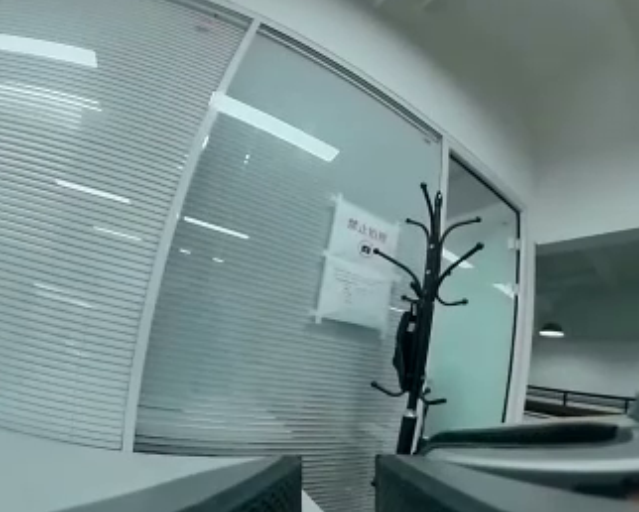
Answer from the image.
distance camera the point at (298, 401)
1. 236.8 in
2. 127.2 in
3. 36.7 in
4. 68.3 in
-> 3
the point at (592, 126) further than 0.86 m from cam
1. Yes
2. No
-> 1
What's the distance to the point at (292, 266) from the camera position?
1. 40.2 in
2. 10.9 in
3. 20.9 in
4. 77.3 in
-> 1
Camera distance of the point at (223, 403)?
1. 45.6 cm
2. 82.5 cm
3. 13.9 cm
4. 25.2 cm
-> 2
